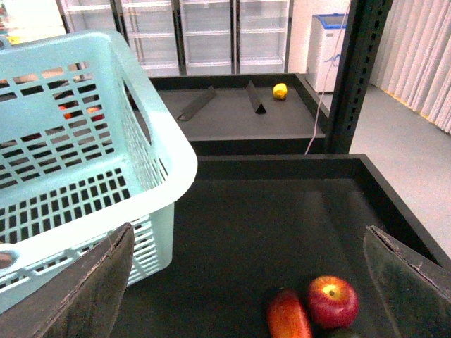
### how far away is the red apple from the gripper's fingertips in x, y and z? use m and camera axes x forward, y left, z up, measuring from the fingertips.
(0.333, -0.159, -0.180)

